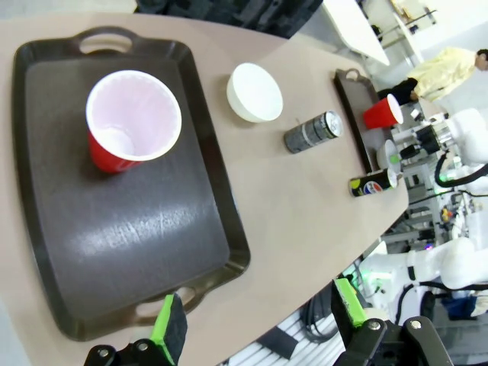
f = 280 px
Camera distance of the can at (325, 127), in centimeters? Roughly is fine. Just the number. 49
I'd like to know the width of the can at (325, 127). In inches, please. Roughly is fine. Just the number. 2
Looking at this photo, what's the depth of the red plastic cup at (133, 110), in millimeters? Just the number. 305
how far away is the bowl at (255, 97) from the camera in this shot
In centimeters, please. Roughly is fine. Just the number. 49
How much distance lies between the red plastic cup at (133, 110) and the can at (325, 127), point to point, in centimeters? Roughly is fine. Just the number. 35
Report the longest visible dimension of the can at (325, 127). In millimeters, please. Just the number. 126
